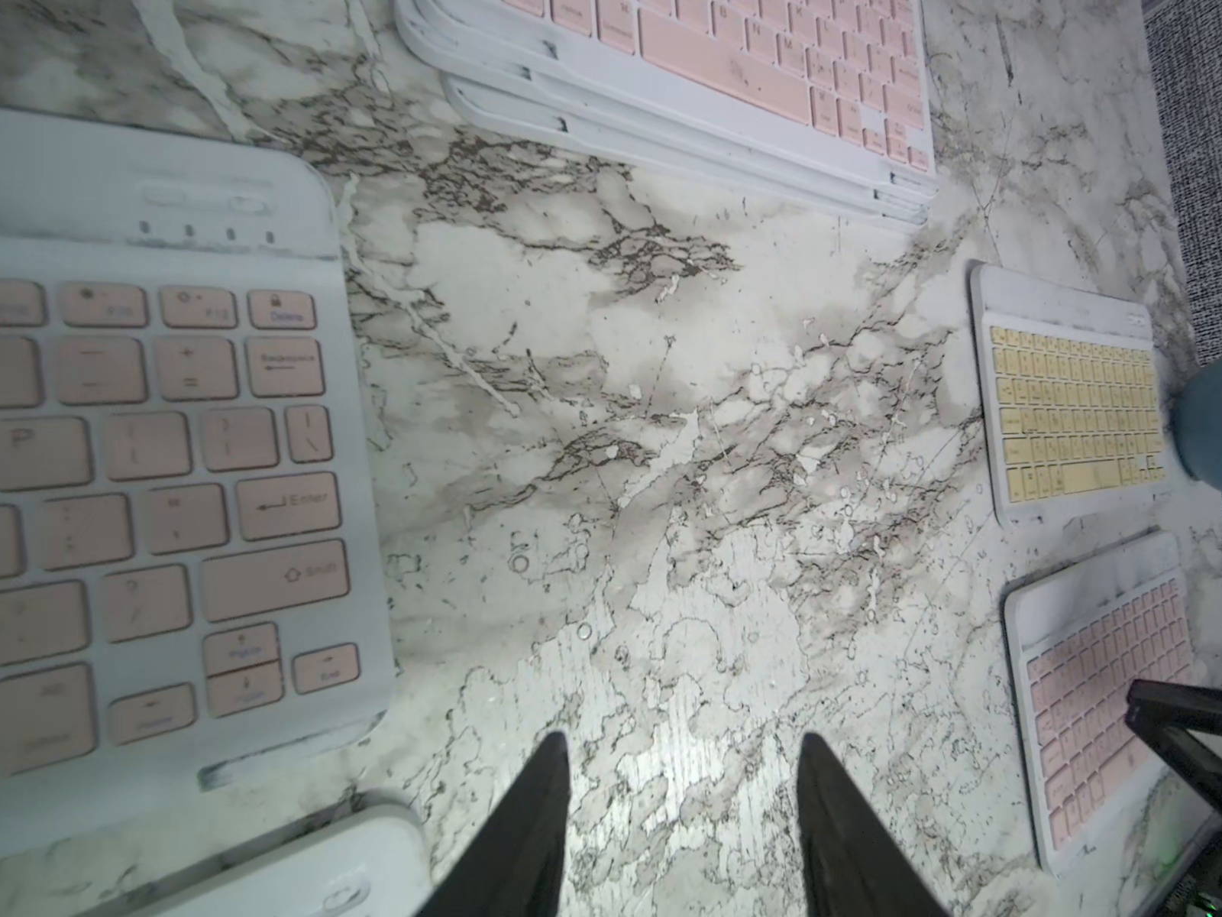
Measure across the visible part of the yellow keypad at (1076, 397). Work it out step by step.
Real span ~ 9.8 cm
Opposite edges: (1071, 338), (1085, 491)
Span in the image = sqrt((1085 - 1071)**2 + (491 - 338)**2) = 154 px
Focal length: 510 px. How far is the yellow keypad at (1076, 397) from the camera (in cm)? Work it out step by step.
Depth = focal length * real span / span in the image = 510 * 9.8 / 154 = 32.5 cm
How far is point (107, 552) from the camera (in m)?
0.113
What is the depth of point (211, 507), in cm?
12.3
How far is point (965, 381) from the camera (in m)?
0.291
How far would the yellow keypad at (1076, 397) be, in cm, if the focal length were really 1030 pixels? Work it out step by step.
Depth = focal length * real span / span in the image = 1030 * 9.8 / 154 = 65.5 cm
